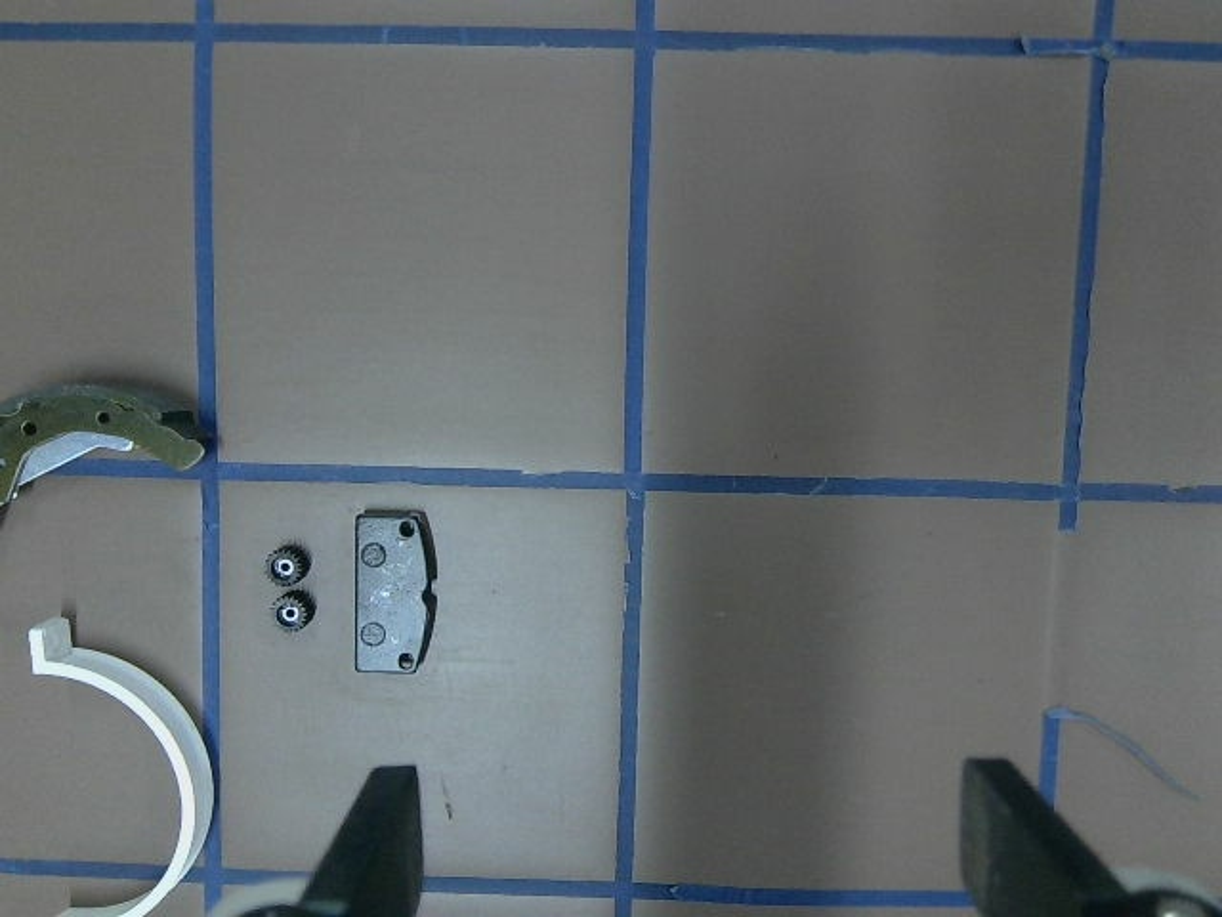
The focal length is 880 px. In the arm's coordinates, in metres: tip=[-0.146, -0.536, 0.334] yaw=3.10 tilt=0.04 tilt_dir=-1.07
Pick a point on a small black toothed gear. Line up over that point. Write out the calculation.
Small black toothed gear: pixel (287, 568)
Going straight down, the gripper lands at: (651, 520)
Gap right in the picture ≈ -0.204 m
Gap up in the picture ≈ -0.026 m
Picture right, in the arm's axes = (cos(yaw), sin(yaw)) = (cos(3.10), sin(3.10)) = (-0.999, 0.042)
Picture up, in the arm's axes = (-sin(yaw), cos(yaw)) = (-0.042, -0.999)
Move = gap right · picture right + gap up · picture up = -0.204 · (-0.999, 0.042) + (-0.026) · (-0.042, -0.999) = (0.205, 0.017) m
Goal = tip + move = (-0.146, -0.536) + (0.205, 0.017) = (0.059, -0.519) m
Distance to move = √(0.205² + 0.017²) = 0.206 m
Lined up before moving (within 0.02 m)? 0.206 ≥ 0.02, so no
